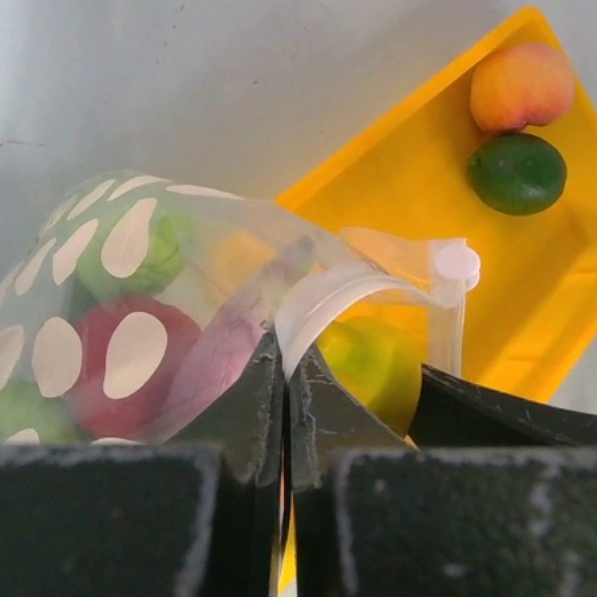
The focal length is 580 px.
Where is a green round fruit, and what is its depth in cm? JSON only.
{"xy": [518, 169], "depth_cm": 46.1}
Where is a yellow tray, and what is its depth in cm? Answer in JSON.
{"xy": [565, 256], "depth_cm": 54.5}
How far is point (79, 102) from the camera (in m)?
0.358
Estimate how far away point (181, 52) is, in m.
0.393
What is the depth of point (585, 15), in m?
0.614
